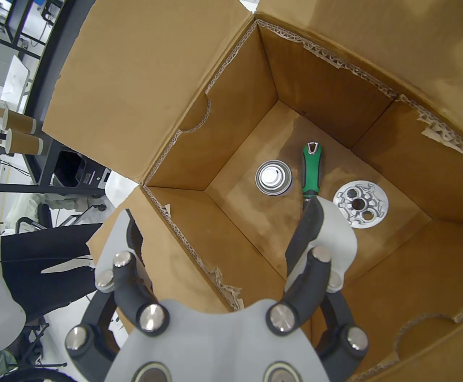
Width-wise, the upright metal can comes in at 0.044 metres.
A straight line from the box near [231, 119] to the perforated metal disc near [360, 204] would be 0.202 metres long.
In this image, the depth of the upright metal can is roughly 0.197 metres.
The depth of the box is 0.251 metres.
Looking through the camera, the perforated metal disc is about 0.204 metres away.
